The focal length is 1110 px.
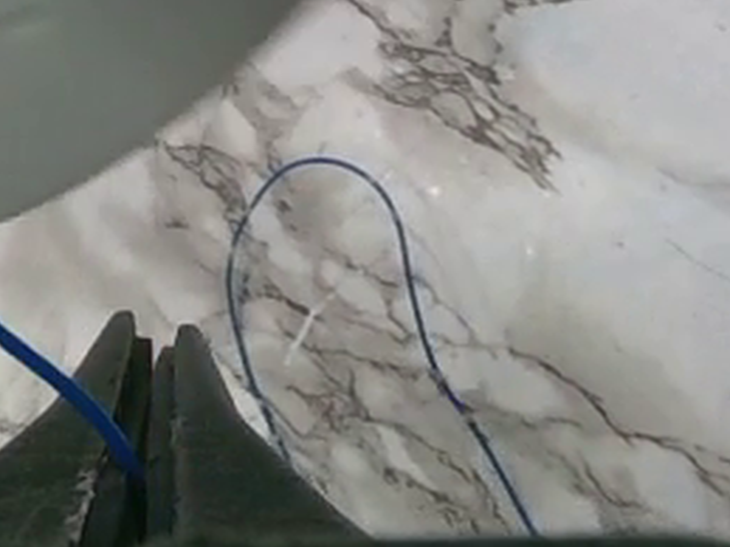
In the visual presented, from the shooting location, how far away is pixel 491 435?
11.73 inches

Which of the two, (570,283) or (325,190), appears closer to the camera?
(570,283)

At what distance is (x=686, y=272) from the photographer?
0.294m

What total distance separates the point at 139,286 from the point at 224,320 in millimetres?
32

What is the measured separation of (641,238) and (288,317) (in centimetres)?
9.9

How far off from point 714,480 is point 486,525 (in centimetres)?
5.6

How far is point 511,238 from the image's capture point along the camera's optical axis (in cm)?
31.1

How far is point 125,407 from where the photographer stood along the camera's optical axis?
109mm

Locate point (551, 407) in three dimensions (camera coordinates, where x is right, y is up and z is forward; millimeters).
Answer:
(46, -34, 295)

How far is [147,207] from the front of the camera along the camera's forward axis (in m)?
0.350

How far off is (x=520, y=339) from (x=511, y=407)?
1.8cm

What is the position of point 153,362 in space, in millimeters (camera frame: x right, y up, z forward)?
(-25, -10, 127)

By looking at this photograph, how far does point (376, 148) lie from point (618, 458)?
111 mm

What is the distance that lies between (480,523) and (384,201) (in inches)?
3.68

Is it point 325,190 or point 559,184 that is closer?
point 559,184

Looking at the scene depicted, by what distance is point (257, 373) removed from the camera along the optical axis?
0.323 m

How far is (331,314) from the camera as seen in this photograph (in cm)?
32.1

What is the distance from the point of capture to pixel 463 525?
0.293 metres

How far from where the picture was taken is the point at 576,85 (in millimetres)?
317

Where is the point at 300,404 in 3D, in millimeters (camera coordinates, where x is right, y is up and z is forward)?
(-19, -37, 316)
